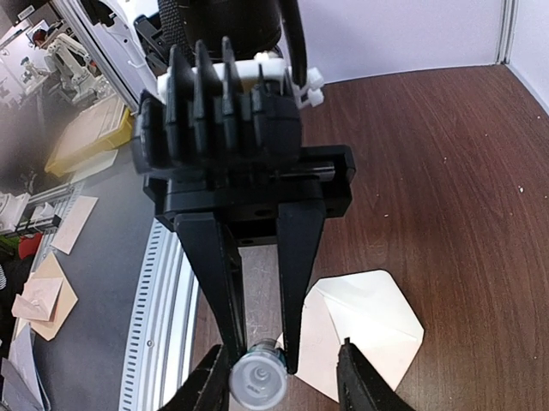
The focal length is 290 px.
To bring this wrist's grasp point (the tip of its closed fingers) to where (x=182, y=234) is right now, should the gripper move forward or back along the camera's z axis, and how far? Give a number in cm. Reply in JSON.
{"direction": "forward", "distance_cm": 2.7}

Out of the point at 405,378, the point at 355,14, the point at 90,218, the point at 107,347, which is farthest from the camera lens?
the point at 90,218

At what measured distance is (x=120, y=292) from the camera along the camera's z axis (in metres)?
0.46

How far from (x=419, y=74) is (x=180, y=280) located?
648 millimetres

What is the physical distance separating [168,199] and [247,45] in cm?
8.4

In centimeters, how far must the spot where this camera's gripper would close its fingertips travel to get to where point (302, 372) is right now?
27.2

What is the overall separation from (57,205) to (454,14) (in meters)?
1.19

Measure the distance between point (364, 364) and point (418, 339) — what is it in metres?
0.29

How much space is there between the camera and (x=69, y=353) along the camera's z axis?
0.41 meters

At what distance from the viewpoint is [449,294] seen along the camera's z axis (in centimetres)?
31.4

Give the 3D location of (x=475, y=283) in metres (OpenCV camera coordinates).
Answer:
(0.256, 0.104, 0.309)

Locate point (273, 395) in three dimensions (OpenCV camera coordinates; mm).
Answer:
(-2, 63, 82)

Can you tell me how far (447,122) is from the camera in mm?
465

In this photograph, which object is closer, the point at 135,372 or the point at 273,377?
the point at 273,377

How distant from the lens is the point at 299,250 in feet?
0.40

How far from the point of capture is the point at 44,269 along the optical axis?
0.55 metres

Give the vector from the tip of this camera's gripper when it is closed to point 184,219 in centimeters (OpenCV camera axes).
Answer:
(-4.2, -4.8, 2.8)

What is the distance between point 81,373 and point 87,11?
585 millimetres

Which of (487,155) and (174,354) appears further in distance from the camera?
(487,155)

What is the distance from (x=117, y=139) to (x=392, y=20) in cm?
76.2

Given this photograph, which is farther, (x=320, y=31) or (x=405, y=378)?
(x=320, y=31)

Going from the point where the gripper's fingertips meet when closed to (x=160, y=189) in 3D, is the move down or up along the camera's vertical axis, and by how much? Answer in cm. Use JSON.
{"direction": "up", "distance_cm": 6.1}

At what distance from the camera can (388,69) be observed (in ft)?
2.10

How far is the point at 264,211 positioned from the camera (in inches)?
5.21

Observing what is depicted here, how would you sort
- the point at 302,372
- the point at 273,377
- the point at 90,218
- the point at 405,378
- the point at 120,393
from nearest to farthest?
1. the point at 273,377
2. the point at 405,378
3. the point at 302,372
4. the point at 120,393
5. the point at 90,218

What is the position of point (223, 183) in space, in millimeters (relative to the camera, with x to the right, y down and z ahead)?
(-24, -9, 126)

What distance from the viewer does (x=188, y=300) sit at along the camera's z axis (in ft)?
1.37
